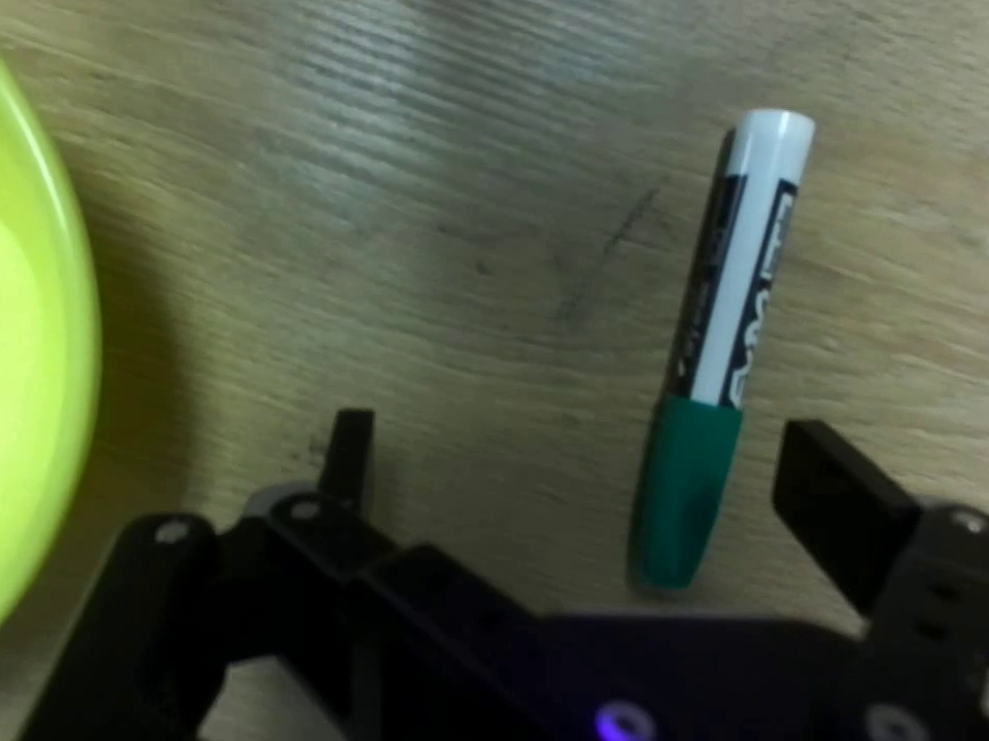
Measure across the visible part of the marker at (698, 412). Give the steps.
Physical size ≈ 12.5 cm
Endpoints: (655, 586), (775, 110)
Apparent size = √((775 − 655)² + (586 − 110)²) = 491 px
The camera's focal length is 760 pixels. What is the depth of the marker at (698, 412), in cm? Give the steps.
Distance from the camera = focal length × physical size ÷ apparent size = 760 × 12.5 ÷ 491 = 19.3 cm
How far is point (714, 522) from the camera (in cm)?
20.2
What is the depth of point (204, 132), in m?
0.205
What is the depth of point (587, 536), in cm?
21.2
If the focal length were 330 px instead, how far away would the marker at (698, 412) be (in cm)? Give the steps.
Distance from the camera = focal length × physical size ÷ apparent size = 330 × 12.5 ÷ 491 = 8.4 cm
